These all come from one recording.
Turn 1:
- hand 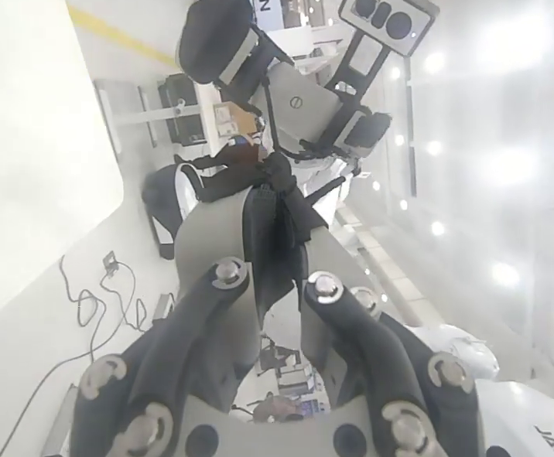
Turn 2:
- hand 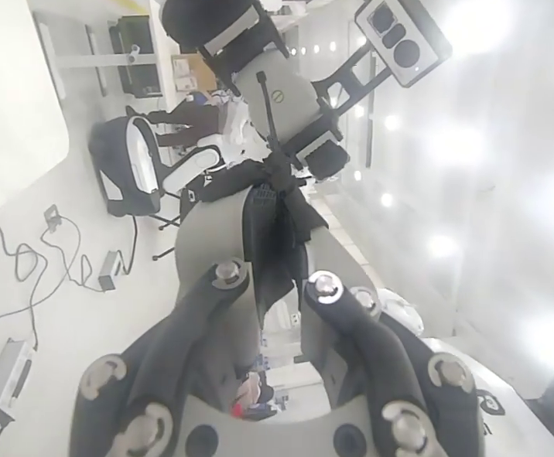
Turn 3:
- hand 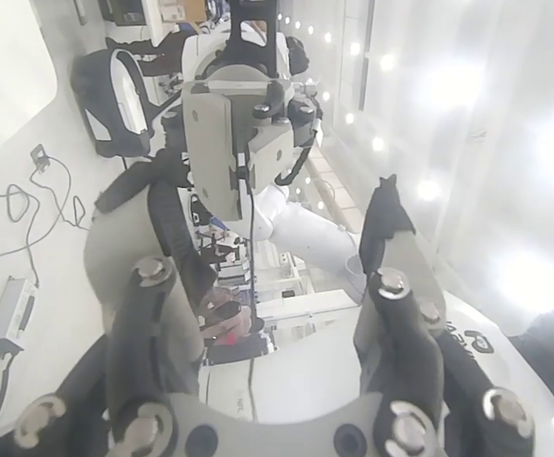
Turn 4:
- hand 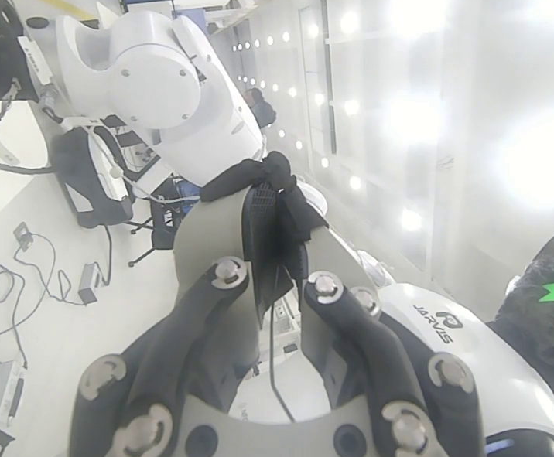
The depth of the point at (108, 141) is two hundred forty centimetres.
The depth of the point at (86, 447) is seven centimetres.
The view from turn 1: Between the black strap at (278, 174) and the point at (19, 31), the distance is fifty-two centimetres.
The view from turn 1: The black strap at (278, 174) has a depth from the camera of thirteen centimetres.
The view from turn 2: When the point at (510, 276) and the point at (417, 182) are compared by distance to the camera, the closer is the point at (510, 276).
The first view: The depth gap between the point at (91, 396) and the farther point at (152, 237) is two hundred fifty-two centimetres.
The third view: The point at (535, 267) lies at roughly four hundred ten centimetres from the camera.
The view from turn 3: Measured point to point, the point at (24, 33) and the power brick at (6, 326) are one hundred twenty-two centimetres apart.
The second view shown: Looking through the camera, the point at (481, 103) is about four hundred thirty-nine centimetres away.
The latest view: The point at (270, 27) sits seven hundred eighteen centimetres from the camera.
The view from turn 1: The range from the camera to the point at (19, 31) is forty-four centimetres.
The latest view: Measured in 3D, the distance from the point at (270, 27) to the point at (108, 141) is six hundred twenty-one centimetres.
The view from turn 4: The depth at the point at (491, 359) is forty-six centimetres.
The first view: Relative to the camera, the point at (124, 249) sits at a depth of two hundred fourteen centimetres.
